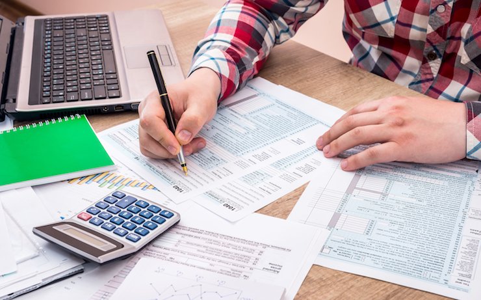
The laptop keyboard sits 109 centimeters from the camera.
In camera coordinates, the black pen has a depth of 92 centimeters.
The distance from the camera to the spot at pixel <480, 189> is 86 centimeters.
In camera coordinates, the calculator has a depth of 81 centimeters.
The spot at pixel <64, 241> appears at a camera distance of 78 centimeters.
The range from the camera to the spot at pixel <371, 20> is 110 centimeters.
